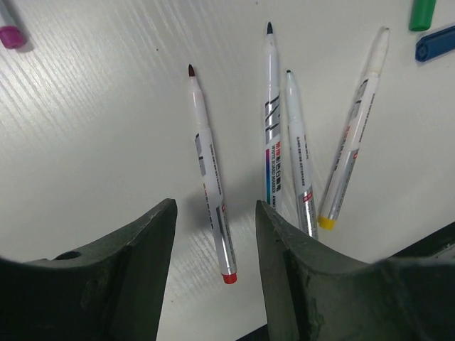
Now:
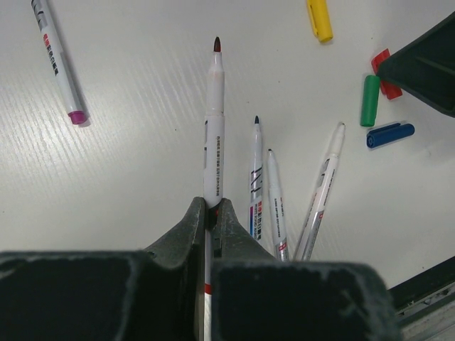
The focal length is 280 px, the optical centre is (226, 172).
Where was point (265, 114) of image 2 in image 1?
[280, 20]
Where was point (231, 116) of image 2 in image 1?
[234, 24]
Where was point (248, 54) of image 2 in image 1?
out of view
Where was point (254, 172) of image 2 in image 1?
[270, 104]
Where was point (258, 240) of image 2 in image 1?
[277, 192]
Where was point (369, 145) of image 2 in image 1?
[419, 58]
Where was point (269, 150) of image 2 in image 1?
[288, 72]
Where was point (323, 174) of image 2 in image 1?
[358, 101]
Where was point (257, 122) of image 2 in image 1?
[270, 32]
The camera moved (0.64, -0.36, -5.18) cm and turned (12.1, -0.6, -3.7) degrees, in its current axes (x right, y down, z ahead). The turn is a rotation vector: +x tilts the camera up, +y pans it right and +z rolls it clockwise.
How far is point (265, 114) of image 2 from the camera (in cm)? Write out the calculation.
In image 1: (280, 20)
Lens distortion: small
Without the rotation = (280, 20) rotated by (-12.1, 0.6, 3.7) degrees = (286, 93)
Parallax in x = 286 - 265 = 21 px
Pixels from centre = 286 - 226 = 60 px
Depth = (focal length × move right - pixels from centre × move ahead) / parallax = (280 × 0.64 - 60 × (-5.18)) / 21 = (179.2 - (-310.8)) / 21 = 490 / 21 = 23.3 cm
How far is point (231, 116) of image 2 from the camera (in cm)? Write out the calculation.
In image 1: (234, 24)
Lens distortion: small
Without the rotation = (234, 24) rotated by (-12.1, 0.6, 3.7) degrees = (243, 94)
Parallax in y = 94 - 116 = -22 px
Pixels from centre = 94 - 172 = -78 px
Depth = (focal length × move down - pixels from centre × move ahead) / parallax = (280 × (-0.36) - (-78) × (-5.18)) / (-22) = (-100.8 - 404.04) / (-22) = -504.84 / (-22) = 22.9 cm
